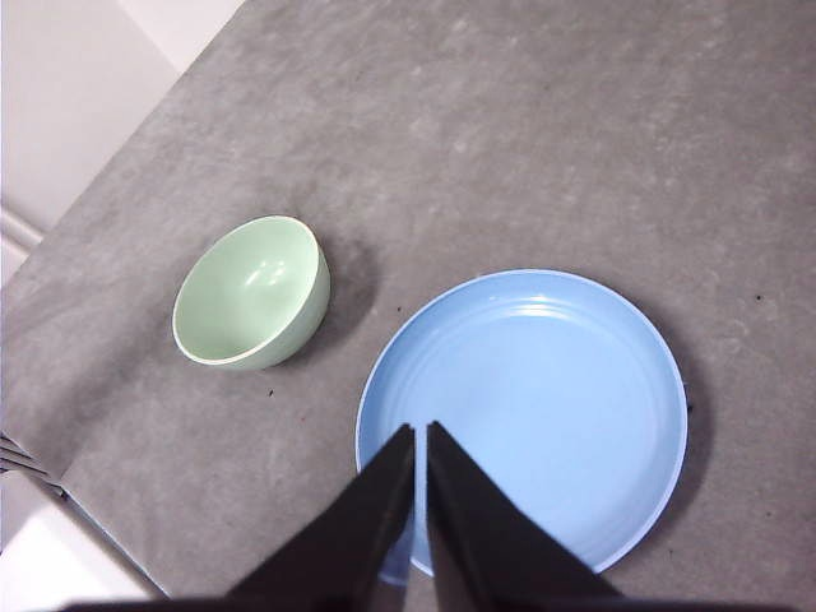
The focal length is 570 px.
> Is the gripper more to the left than the bowl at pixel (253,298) is? True or false?
False.
> what is distance of the bowl to the camera
I need it in cm. Reply in plain English.
The z-distance from the camera to the bowl is 51 cm.
> How far does the plate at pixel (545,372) sit from the gripper fingertips (cm)? Reply in plain English.
The distance from the fingertips to the plate is 26 cm.
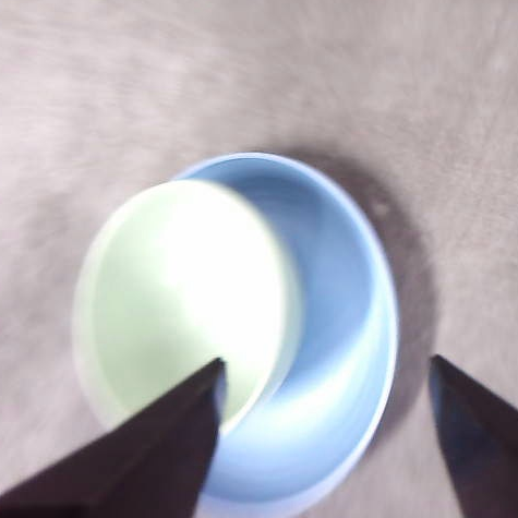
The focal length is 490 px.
> Is the gripper more to the left than the bowl at pixel (300,441) is? True or false?
False.
> what is distance of the bowl at pixel (300,441) to the camera
I need it in cm. Reply in plain English.
The z-distance from the camera to the bowl at pixel (300,441) is 26 cm.
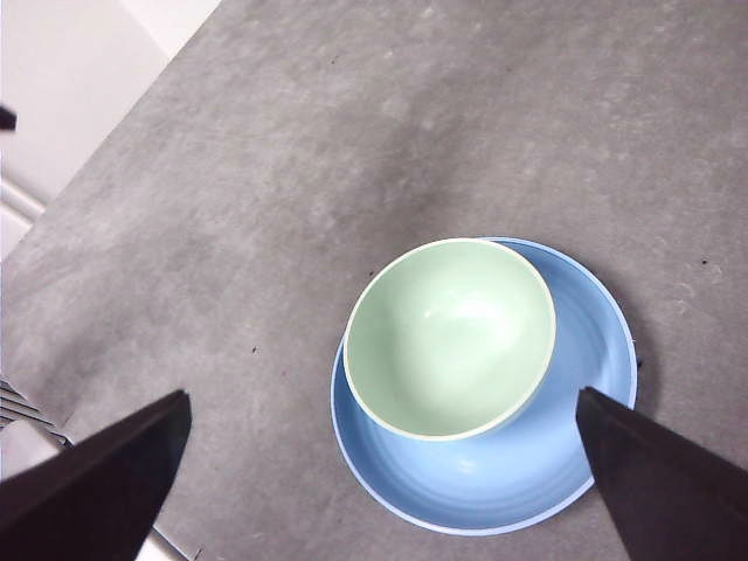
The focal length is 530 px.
> Is the gripper more to the left than the bowl at pixel (450,336) is? True or false?
True.
> what is distance of the bowl at pixel (450,336) to the camera
I need it in cm. Reply in plain English.
The z-distance from the camera to the bowl at pixel (450,336) is 38 cm.
